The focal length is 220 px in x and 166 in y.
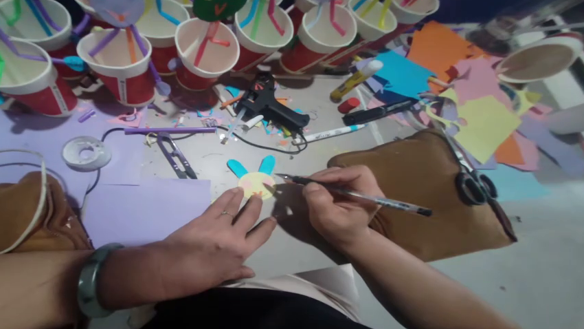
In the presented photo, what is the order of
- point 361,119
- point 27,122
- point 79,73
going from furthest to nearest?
point 361,119 → point 79,73 → point 27,122

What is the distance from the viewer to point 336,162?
0.35m

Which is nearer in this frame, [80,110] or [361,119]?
[80,110]

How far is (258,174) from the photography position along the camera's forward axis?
11.68 inches

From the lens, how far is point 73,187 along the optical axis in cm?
18.7

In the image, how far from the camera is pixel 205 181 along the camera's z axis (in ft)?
0.85

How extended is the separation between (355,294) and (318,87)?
1.643ft

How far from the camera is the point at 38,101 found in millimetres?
189

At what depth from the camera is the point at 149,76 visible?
0.713 feet

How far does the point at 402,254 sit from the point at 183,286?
0.24m

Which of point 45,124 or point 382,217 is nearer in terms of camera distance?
point 45,124

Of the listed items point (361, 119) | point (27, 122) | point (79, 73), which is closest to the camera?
point (27, 122)

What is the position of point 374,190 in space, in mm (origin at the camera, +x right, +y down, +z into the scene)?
(69, 33, 236)

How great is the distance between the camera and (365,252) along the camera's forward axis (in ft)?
0.87

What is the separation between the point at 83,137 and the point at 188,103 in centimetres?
15.0

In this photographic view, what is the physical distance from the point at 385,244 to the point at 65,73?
472mm

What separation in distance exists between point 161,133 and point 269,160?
15.1cm

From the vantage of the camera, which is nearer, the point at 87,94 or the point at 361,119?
the point at 87,94

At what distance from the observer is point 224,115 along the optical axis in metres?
0.30

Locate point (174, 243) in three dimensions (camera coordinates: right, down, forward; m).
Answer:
(-0.098, 0.092, 0.165)

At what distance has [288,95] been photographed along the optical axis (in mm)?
366

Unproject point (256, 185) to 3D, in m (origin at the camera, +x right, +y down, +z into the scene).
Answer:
(-0.045, 0.037, 0.293)

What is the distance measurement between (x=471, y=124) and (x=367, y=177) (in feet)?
1.03
